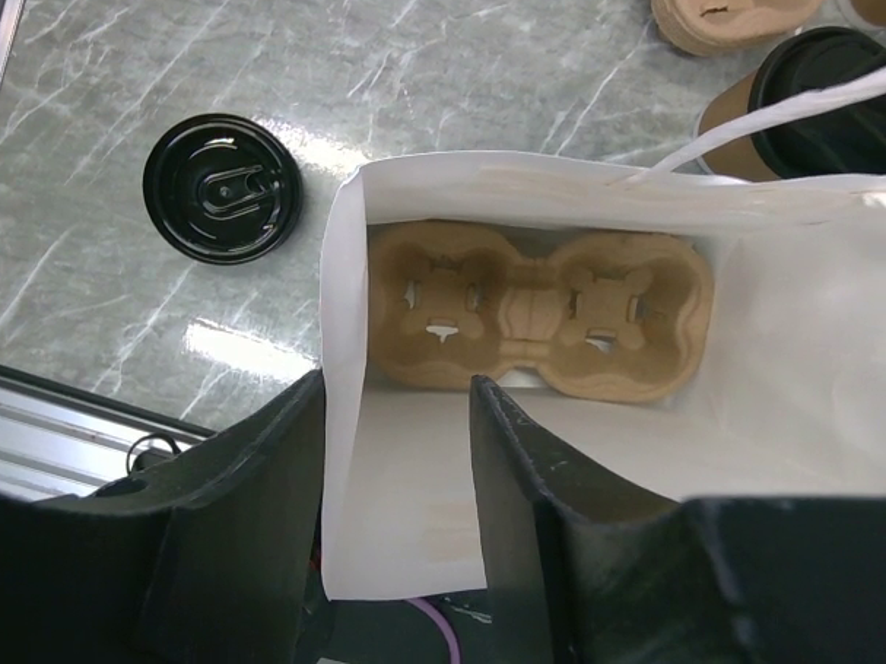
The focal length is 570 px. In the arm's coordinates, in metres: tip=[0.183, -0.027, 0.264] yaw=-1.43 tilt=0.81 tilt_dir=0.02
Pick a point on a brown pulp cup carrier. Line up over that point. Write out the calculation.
Brown pulp cup carrier: pixel (737, 15)
Going straight down, the gripper lands at: (370, 318)
Error right in the picture ≈ 0.223 m
Error up in the picture ≈ 0.193 m
Picture right, in the arm's axes = (cos(yaw), sin(yaw)) = (cos(-1.43), sin(-1.43)) = (0.140, -0.990)
Picture up, in the arm's axes = (-sin(yaw), cos(yaw)) = (0.990, 0.140)
Move = error right * picture right + error up * picture up = 0.223 * (0.140, -0.990) + 0.193 * (0.990, 0.140) = (0.222, -0.194) m
Target = tip + move = (0.183, -0.027) + (0.222, -0.194) = (0.405, -0.221) m
Distance to move = sqrt(0.222^2 + (-0.194)^2) = 0.295 m
Lined up before moving (within 0.02 m)? 0.295 >= 0.02, so no
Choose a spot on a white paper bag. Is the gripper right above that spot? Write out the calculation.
White paper bag: pixel (783, 412)
Going straight down, the gripper lands at: (370, 318)
Error right in the picture ≈ 0.189 m
Error up in the picture ≈ -0.033 m
Picture right, in the arm's axes = (cos(yaw), sin(yaw)) = (cos(-1.43), sin(-1.43)) = (0.140, -0.990)
Picture up, in the arm's axes = (-sin(yaw), cos(yaw)) = (0.990, 0.140)
Move = error right * picture right + error up * picture up = 0.189 * (0.140, -0.990) + (-0.033) * (0.990, 0.140) = (-0.006, -0.192) m
Target = tip + move = (0.183, -0.027) + (-0.006, -0.192) = (0.177, -0.219) m
Distance to move = sqrt((-0.006)^2 + (-0.192)^2) = 0.192 m
Lined up (within 0.02 m)? 0.192 >= 0.02, so no
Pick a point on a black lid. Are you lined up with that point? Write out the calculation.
Black lid: pixel (222, 183)
Going straight down, the gripper lands at: (370, 318)
Error right in the picture ≈ -0.092 m
Error up in the picture ≈ 0.084 m
Picture right, in the arm's axes = (cos(yaw), sin(yaw)) = (cos(-1.43), sin(-1.43)) = (0.140, -0.990)
Picture up, in the arm's axes = (-sin(yaw), cos(yaw)) = (0.990, 0.140)
Move = error right * picture right + error up * picture up = -0.092 * (0.140, -0.990) + 0.084 * (0.990, 0.140) = (0.070, 0.103) m
Target = tip + move = (0.183, -0.027) + (0.070, 0.103) = (0.253, 0.076) m
Distance to move = sqrt(0.070^2 + 0.103^2) = 0.125 m
Lined up (within 0.02 m)? 0.125 >= 0.02, so no
